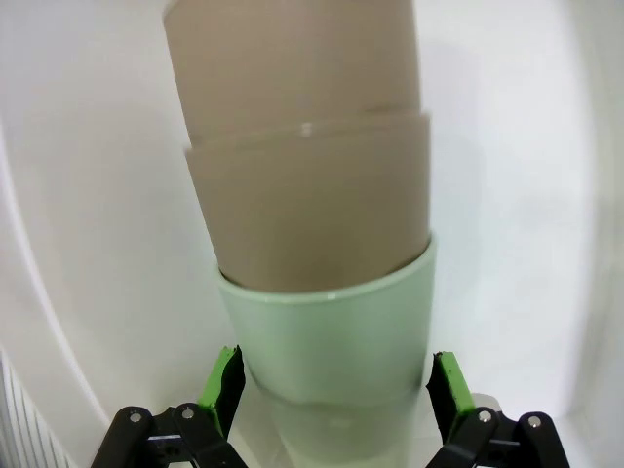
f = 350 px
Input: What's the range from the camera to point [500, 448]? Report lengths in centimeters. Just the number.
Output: 7.6
